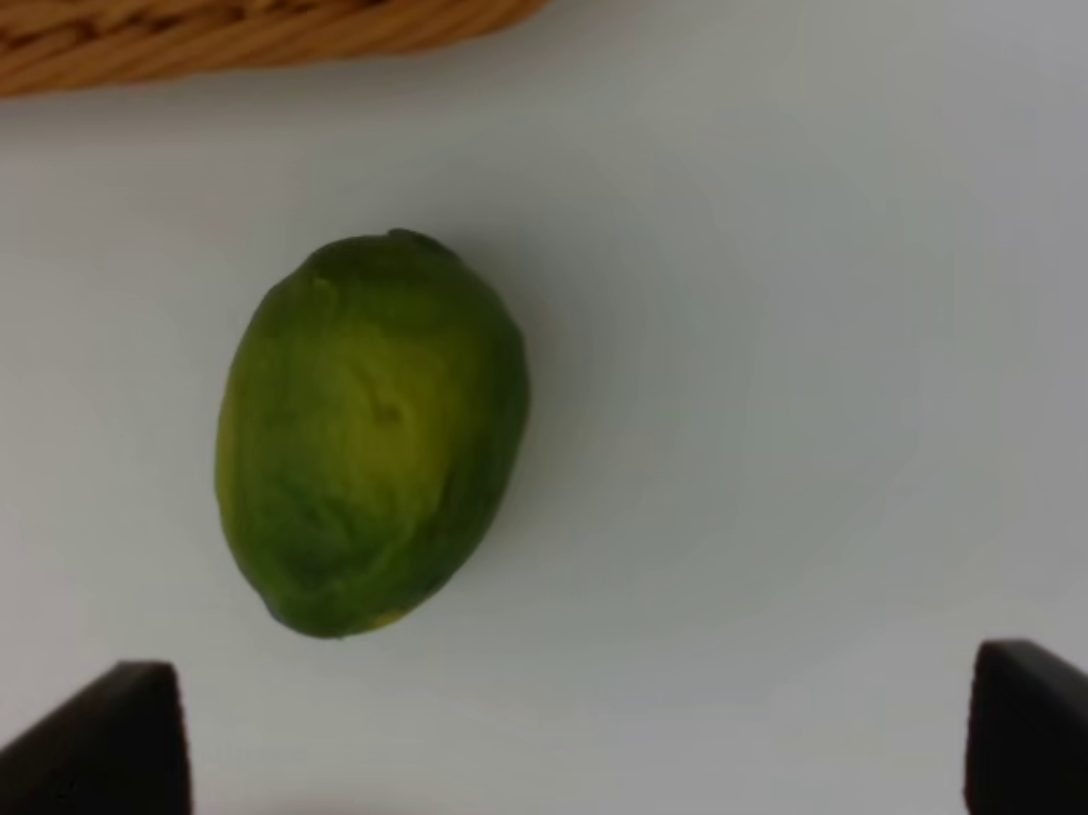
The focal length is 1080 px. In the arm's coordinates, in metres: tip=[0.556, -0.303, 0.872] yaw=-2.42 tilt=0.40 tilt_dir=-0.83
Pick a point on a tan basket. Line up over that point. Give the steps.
Tan basket: pixel (26, 40)
Going straight down, the gripper lands at: (557, 559)
Error right in the picture ~ -0.101 m
Error up in the picture ~ 0.106 m
Picture right, in the arm's axes = (cos(yaw), sin(yaw)) = (cos(-2.42), sin(-2.42)) = (-0.751, -0.661)
Picture up, in the arm's axes = (-sin(yaw), cos(yaw)) = (0.661, -0.751)
Move = error right * picture right + error up * picture up = -0.101 * (-0.751, -0.661) + 0.106 * (0.661, -0.751) = (0.146, -0.013) m
Goal = tip + move = (0.556, -0.303) + (0.146, -0.013) = (0.702, -0.316) m
Distance to move = sqrt(0.146**2 + (-0.013)**2) = 0.147 m
Lined up to begin with (within 0.02 m)? 0.147 >= 0.02, so no
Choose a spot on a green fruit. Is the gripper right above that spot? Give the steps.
Green fruit: pixel (371, 423)
Going straight down, the gripper lands at: (557, 559)
Error right in the picture ~ -0.037 m
Error up in the picture ~ 0.032 m
Picture right, in the arm's axes = (cos(yaw), sin(yaw)) = (cos(-2.42), sin(-2.42)) = (-0.751, -0.661)
Picture up, in the arm's axes = (-sin(yaw), cos(yaw)) = (0.661, -0.751)
Move = error right * picture right + error up * picture up = -0.037 * (-0.751, -0.661) + 0.032 * (0.661, -0.751) = (0.049, 0.000) m
Goal = tip + move = (0.556, -0.303) + (0.049, 0.000) = (0.605, -0.303) m
Distance to move = sqrt(0.049**2 + 0.000**2) = 0.049 m
Lined up (within 0.02 m)? 0.049 >= 0.02, so no
